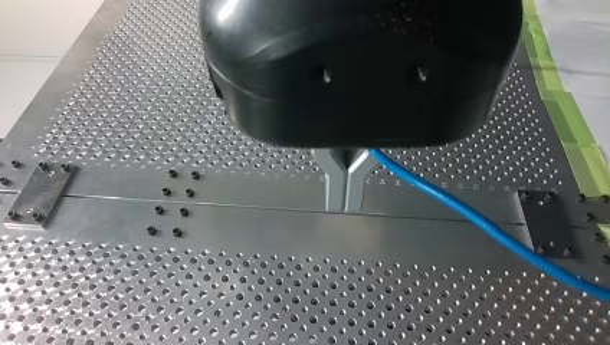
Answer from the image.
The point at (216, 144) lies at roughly 61.4 centimeters from the camera.
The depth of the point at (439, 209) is 54.7 centimeters.
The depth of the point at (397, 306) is 46.3 centimeters.
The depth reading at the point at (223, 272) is 48.6 centimeters.
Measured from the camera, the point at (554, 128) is 64.1 centimeters away.
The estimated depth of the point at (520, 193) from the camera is 55.8 centimeters.
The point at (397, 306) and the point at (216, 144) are 32.8 centimeters apart.
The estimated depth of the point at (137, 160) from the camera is 59.4 centimeters.
